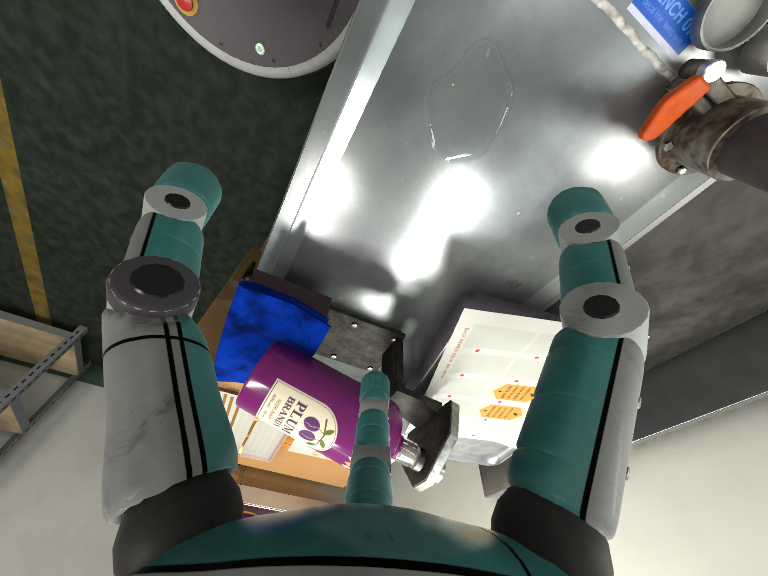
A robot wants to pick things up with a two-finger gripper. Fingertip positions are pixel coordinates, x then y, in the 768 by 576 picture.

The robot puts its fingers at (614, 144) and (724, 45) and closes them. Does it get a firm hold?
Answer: Yes

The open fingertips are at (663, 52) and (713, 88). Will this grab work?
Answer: No

